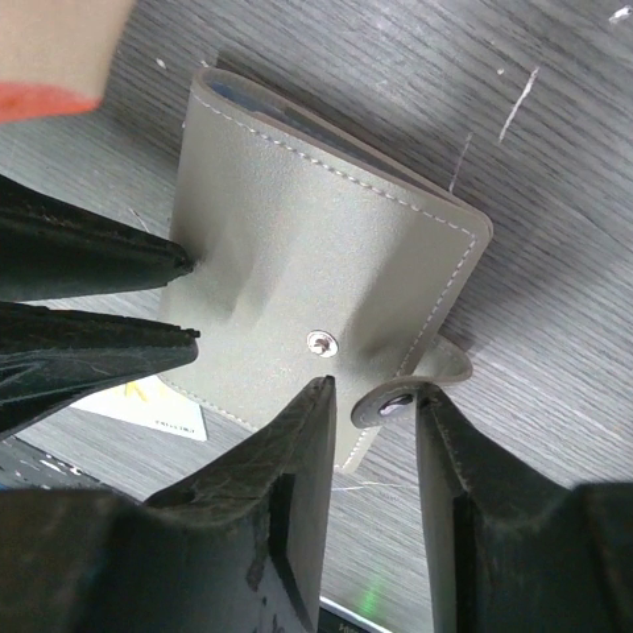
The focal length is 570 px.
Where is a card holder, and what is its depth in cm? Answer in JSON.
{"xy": [322, 252], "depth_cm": 13.6}
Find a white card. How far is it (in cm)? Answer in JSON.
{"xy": [147, 405], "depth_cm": 23.3}
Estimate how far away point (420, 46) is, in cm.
12.0
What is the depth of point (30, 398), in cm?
13.8
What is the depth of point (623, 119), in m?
0.119
